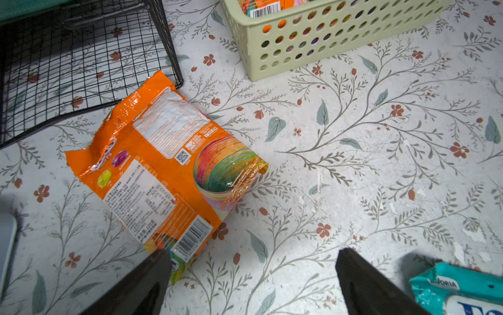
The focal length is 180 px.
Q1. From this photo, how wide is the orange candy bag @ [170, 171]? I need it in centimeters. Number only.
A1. 15.8

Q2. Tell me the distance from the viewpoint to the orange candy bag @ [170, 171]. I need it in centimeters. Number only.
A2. 16.5

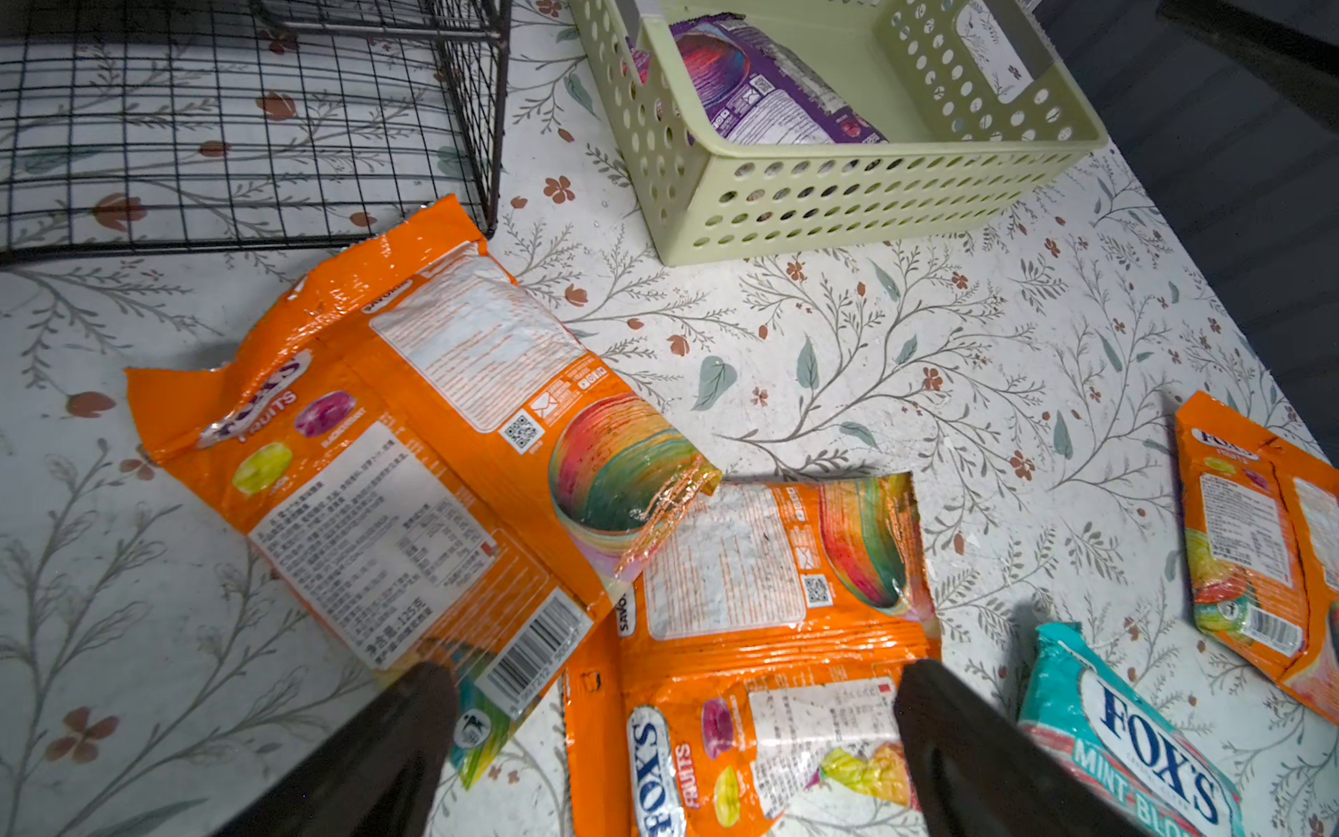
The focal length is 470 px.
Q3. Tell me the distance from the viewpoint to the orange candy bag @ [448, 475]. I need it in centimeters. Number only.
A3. 16.1

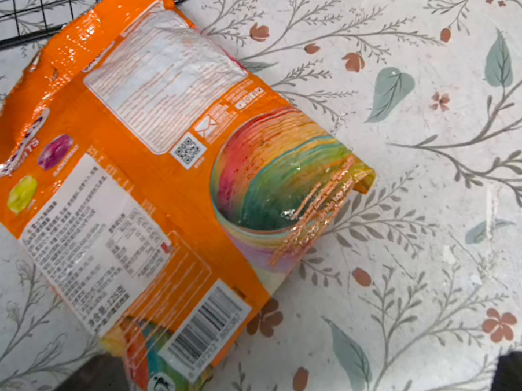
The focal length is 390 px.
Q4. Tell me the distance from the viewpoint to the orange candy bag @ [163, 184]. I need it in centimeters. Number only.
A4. 16.7

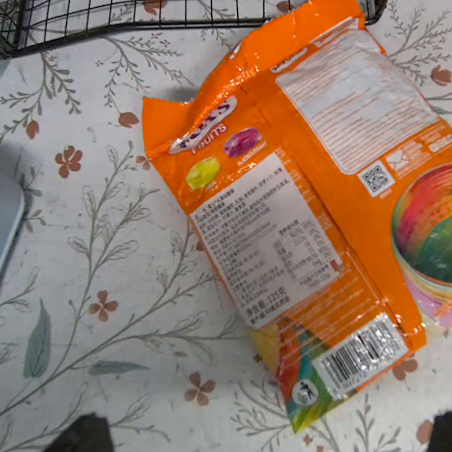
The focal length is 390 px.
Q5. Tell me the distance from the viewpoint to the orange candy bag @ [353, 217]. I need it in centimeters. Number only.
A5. 16.7

